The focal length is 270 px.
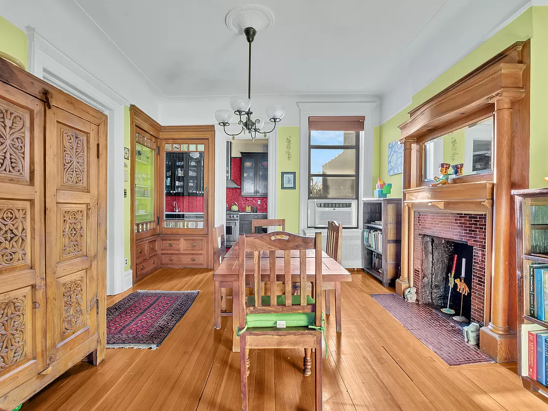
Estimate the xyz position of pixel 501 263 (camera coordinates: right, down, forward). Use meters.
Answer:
(1.68, 0.43, 2.07)

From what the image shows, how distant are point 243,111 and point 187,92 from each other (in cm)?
228

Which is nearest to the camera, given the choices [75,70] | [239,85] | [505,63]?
[505,63]

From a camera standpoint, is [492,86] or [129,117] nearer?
[492,86]

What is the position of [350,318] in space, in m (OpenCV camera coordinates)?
(0.76, 1.14, 2.76)

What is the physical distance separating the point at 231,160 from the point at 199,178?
2.97m

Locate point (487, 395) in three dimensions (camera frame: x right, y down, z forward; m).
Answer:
(1.29, 1.15, 1.69)

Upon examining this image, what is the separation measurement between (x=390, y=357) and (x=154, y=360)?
177 centimetres

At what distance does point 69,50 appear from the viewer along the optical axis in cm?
246

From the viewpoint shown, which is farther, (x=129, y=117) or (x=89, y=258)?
(x=129, y=117)

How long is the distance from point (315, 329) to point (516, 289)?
4.96 feet

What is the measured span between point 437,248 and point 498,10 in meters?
2.30

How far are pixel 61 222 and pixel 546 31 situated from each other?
3.47 metres

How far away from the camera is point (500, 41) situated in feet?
7.42

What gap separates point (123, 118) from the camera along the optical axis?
3.46m

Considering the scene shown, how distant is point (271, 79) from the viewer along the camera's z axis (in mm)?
4010

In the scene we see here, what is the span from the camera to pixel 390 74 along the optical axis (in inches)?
153

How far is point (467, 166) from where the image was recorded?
8.47ft

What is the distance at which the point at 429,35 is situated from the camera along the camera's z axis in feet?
9.86

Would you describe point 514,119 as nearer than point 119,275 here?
Yes

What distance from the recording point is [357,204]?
15.8 ft

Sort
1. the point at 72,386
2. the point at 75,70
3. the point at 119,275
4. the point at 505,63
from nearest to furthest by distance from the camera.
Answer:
the point at 72,386
the point at 505,63
the point at 75,70
the point at 119,275

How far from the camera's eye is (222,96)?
4597 mm
